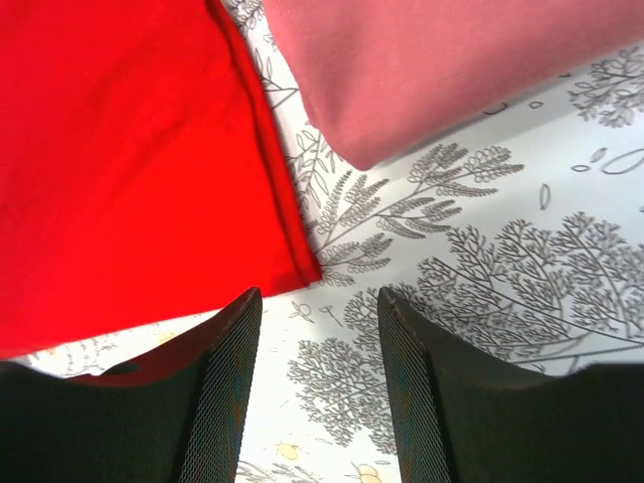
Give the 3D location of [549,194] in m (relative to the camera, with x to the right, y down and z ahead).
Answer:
(0.067, -0.015, 0.115)

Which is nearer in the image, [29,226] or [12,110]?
[12,110]

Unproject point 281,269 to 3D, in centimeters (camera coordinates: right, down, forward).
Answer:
(-1.7, 1.0, 16.6)

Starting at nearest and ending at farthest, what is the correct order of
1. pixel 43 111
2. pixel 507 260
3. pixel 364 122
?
pixel 364 122
pixel 507 260
pixel 43 111

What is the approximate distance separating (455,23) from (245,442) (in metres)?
0.227

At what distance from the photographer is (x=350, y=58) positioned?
0.100 meters

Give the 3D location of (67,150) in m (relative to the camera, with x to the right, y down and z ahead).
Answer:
(-0.134, -0.050, 0.206)

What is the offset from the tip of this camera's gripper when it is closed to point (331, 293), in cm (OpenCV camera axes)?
(0.5, 0.0, 1.4)

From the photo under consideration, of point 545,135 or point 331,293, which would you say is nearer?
point 545,135

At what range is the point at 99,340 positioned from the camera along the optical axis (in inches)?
10.51

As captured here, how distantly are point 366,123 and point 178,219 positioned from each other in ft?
0.377

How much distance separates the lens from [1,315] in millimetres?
311

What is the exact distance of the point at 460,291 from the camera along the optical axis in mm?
138

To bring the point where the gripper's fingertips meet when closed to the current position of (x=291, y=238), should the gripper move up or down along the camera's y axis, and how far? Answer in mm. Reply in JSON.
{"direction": "up", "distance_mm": 22}

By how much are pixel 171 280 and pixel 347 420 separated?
0.112 meters

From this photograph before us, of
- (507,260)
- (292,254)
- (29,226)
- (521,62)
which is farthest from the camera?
(29,226)

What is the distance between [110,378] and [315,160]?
10.3 centimetres

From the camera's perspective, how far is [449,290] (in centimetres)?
13.9

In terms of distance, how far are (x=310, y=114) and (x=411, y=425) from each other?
0.291ft

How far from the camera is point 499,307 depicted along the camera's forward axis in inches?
5.23

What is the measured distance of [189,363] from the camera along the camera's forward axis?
7.8cm

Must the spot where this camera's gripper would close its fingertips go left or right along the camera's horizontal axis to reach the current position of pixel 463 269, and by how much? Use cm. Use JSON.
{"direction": "right", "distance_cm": 4.9}

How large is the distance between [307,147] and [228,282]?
7.6 cm

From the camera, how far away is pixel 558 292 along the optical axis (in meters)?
0.123

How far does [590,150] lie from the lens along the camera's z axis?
0.107 meters

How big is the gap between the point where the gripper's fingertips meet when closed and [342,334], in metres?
0.028

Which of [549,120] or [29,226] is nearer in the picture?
[549,120]
